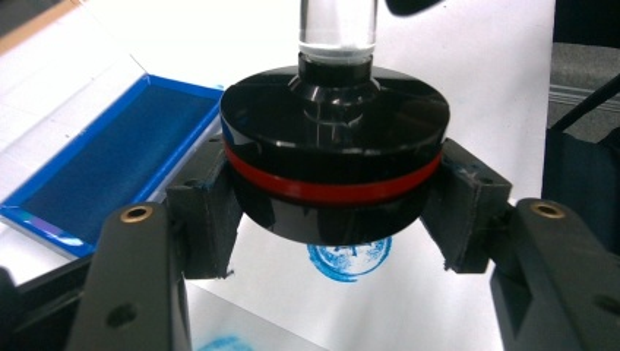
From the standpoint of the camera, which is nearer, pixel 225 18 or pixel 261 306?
pixel 261 306

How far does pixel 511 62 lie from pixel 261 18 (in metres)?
0.222

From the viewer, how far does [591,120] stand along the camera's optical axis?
2.961 ft

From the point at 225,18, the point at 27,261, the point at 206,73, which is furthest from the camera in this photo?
the point at 225,18

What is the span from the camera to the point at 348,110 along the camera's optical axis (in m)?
0.071

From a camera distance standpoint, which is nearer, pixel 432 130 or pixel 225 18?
pixel 432 130

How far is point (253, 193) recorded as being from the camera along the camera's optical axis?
7.5 centimetres

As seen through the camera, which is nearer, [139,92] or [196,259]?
[196,259]

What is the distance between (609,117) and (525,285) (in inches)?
46.80

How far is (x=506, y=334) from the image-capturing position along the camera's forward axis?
0.220 ft

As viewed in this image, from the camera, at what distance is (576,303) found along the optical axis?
0.158 ft

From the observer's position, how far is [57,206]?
18.2 cm

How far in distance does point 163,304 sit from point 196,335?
11.3 centimetres

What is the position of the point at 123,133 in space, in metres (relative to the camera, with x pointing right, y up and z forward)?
(-0.125, 0.028, 0.213)

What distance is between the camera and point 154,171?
188 mm

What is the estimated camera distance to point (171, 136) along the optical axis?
20.4 centimetres

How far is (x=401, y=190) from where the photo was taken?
0.228 feet

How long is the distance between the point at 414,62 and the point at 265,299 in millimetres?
199

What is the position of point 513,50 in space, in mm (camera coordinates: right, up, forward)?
(154, 94, 236)

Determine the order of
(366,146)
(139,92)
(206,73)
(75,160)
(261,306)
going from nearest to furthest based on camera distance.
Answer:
(366,146) < (261,306) < (75,160) < (139,92) < (206,73)

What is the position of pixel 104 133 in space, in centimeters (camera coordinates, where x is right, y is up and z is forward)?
(-14.0, 2.8, 21.6)

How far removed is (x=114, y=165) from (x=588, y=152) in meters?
0.365
